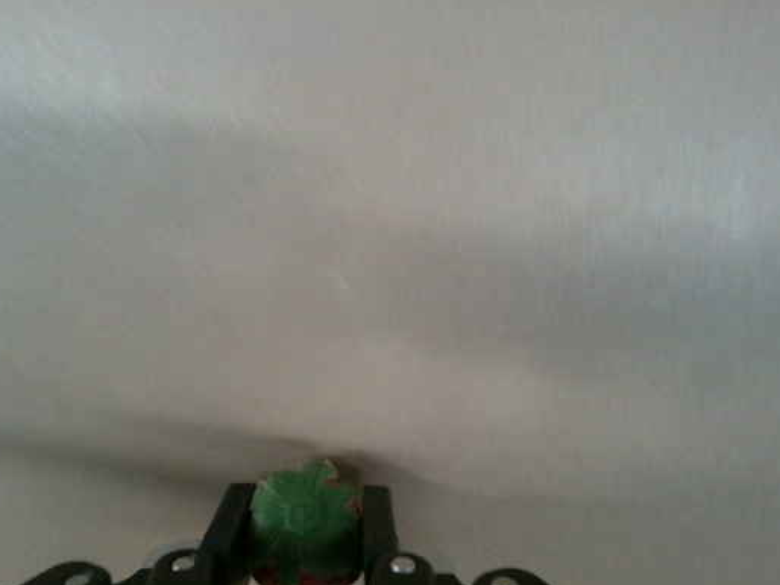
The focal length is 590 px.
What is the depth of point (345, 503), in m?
0.142
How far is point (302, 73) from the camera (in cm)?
13.7
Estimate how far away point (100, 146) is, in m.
0.143
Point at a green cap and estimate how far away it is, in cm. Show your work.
Position in the image: (304, 532)
Edge pixels: (252, 528), (359, 524)
Span in the image = sqrt((359 - 252)^2 + (528 - 524)^2) = 107 px
Real span: about 2.5 cm
Depth = focal length * real span / span in the image = 590 * 2.5 / 107 = 13.8 cm
